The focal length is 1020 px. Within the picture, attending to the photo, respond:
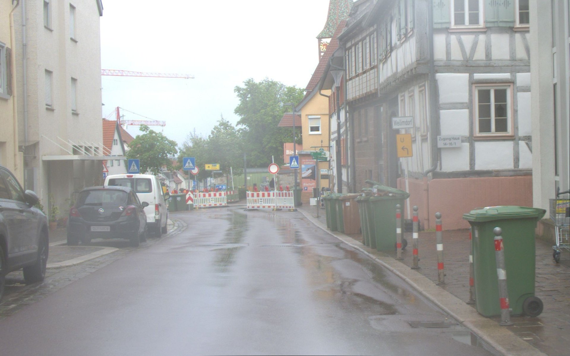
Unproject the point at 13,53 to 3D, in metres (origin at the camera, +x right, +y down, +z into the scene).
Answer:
(-7.86, -3.51, 29.64)

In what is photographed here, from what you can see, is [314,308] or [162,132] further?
[162,132]

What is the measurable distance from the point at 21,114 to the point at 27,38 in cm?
466

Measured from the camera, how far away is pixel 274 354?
824cm

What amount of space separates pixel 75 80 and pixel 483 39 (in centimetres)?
1730

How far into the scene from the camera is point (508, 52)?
25928 mm

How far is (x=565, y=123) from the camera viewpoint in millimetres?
20263

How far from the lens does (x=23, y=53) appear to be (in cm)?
3044

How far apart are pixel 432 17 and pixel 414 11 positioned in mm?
1455

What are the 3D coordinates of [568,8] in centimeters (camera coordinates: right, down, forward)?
(523, -302, 1864)

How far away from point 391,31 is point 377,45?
3.17 metres

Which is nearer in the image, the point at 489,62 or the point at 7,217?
the point at 7,217

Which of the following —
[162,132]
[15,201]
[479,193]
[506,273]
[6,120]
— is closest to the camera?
[506,273]

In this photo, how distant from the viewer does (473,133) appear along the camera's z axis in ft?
85.4

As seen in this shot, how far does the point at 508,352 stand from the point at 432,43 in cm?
1888

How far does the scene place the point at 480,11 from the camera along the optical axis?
97.9 ft

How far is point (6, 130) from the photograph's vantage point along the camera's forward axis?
93.2ft

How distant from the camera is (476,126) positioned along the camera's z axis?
85.4 feet

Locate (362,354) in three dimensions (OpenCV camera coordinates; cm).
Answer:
(65, 148, 840)

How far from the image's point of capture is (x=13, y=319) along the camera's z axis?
1008 centimetres

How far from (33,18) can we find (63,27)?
2848 mm

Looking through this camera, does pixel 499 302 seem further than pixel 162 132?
No

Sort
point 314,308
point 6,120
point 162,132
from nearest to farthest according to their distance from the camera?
point 314,308 → point 6,120 → point 162,132
